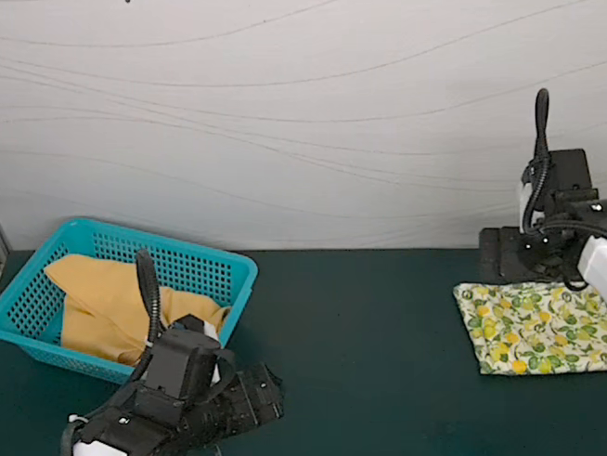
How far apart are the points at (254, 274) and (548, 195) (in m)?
0.47
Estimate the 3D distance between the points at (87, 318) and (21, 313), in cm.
10.0
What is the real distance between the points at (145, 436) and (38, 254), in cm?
60.3
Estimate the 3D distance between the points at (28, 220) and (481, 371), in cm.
82.9
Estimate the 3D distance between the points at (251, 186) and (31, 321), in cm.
43.2
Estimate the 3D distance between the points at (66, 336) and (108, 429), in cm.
52.9
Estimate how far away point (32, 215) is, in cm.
121.0
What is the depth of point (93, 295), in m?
1.11
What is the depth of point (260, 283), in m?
1.06
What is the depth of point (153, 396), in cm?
65.0
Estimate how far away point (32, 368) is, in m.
1.07
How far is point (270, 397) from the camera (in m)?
0.77
